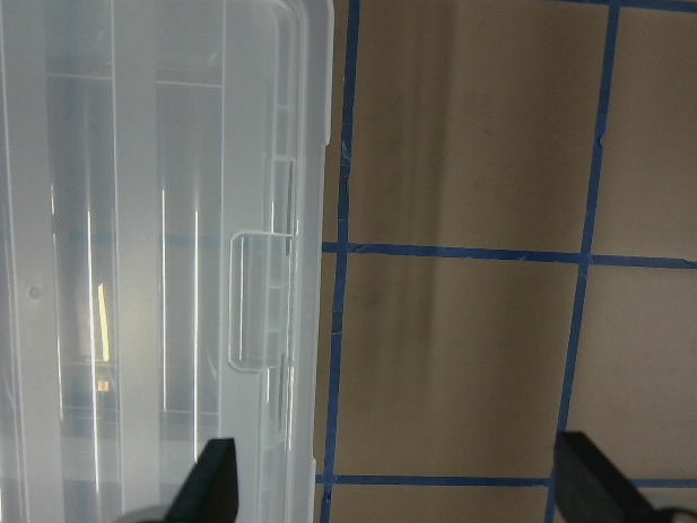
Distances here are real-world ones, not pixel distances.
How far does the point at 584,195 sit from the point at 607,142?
0.175 feet

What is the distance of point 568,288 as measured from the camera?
51.7 centimetres

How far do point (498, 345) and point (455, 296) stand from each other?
68mm

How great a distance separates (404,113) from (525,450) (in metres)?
0.363

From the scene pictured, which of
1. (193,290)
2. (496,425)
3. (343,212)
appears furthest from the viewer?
(496,425)

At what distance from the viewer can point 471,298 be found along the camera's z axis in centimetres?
51.4

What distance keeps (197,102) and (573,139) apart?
0.342 metres

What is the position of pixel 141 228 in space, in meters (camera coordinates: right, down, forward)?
(-0.176, -0.028, 0.449)

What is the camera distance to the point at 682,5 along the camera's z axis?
1.557 ft

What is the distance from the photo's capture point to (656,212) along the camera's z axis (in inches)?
19.99

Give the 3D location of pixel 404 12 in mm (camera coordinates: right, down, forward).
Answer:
(50, -221, 464)

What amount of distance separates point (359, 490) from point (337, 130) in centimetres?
36.2

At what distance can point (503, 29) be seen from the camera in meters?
0.471

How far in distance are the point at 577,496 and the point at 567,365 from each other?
43.6 cm

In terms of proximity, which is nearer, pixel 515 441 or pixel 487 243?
pixel 487 243

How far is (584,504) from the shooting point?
126mm

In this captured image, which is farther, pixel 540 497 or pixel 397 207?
pixel 540 497

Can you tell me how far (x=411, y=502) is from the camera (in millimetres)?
549

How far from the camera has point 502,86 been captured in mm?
480

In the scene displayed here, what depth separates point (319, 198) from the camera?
1.058 feet

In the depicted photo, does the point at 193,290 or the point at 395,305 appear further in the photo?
the point at 395,305

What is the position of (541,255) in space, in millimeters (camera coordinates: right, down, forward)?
(188, -6, 510)

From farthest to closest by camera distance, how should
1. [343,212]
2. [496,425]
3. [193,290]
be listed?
[496,425] > [343,212] > [193,290]
